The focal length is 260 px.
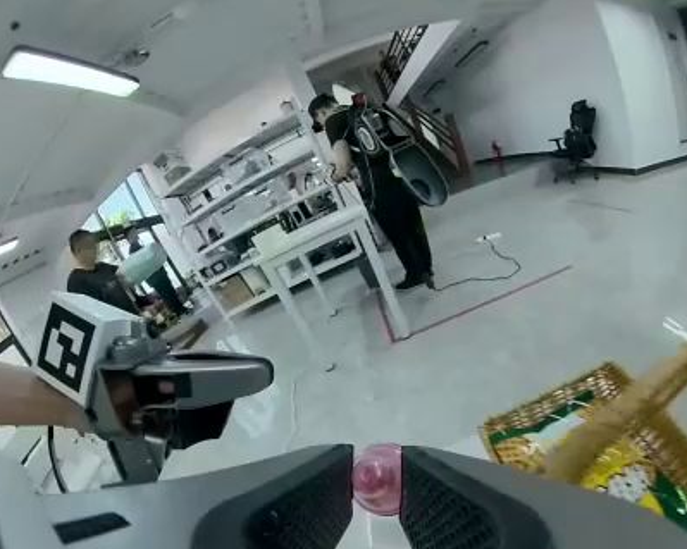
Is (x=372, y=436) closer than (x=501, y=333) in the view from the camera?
Yes

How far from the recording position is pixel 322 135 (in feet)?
9.568

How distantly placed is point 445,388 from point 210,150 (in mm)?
3932

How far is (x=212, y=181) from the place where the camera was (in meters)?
3.298

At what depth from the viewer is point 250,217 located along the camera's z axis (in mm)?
2954

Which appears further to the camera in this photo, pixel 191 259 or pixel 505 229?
pixel 191 259

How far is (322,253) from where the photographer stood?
10.902 ft

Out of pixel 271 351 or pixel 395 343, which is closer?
pixel 395 343

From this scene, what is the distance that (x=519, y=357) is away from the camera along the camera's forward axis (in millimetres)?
926

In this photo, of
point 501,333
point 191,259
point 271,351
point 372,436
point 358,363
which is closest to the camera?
point 372,436

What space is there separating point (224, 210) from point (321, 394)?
2426 mm

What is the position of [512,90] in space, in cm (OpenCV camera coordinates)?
(284.8, -344.7, 370.6)

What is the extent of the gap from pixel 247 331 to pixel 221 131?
2654 mm

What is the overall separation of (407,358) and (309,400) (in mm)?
586

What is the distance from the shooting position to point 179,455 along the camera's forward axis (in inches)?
53.74

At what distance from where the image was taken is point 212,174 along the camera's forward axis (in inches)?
124.03

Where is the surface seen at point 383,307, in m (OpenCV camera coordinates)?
(0.292, 0.239, 1.903)

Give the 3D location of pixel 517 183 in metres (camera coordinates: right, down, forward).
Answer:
(2.401, -1.382, 3.190)

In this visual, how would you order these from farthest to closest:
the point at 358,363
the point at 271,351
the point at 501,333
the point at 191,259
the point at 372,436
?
the point at 191,259 > the point at 271,351 > the point at 358,363 > the point at 501,333 > the point at 372,436

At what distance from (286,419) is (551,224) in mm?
2574

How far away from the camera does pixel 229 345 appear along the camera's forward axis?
2699 mm

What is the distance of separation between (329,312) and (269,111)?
2852mm

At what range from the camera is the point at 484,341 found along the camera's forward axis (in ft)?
3.648
